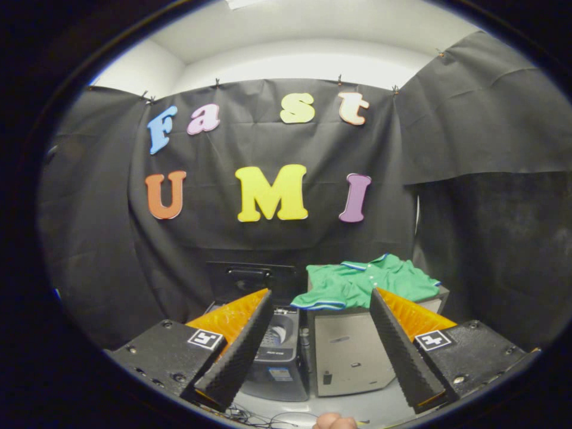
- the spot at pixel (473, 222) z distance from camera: 49.3 centimetres
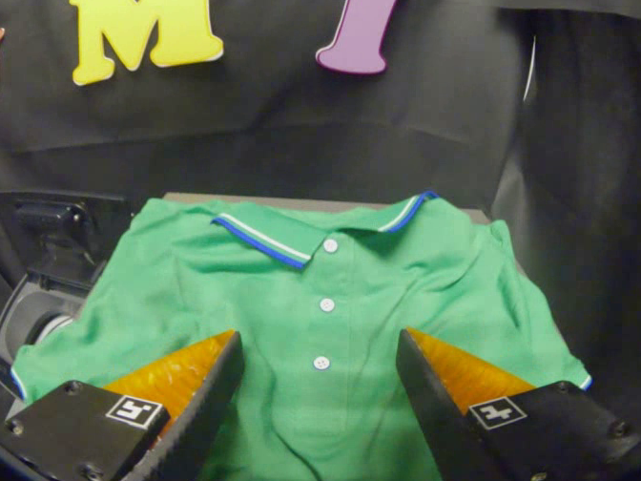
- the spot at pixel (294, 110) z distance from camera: 58.6 centimetres
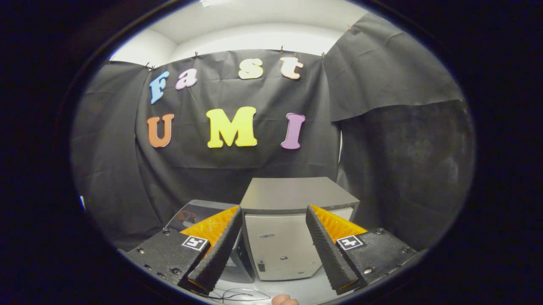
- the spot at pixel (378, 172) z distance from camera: 44.4 centimetres
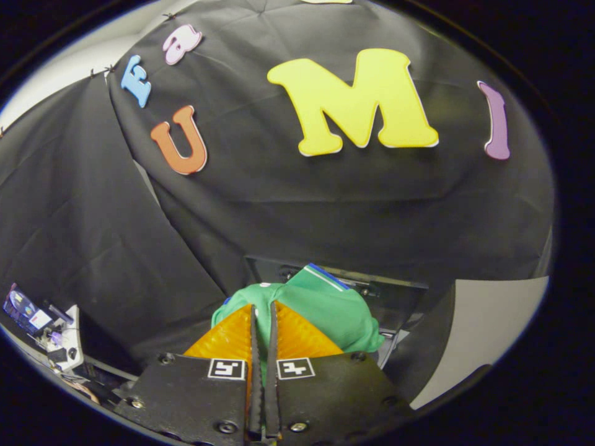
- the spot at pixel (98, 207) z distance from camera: 61.8 centimetres
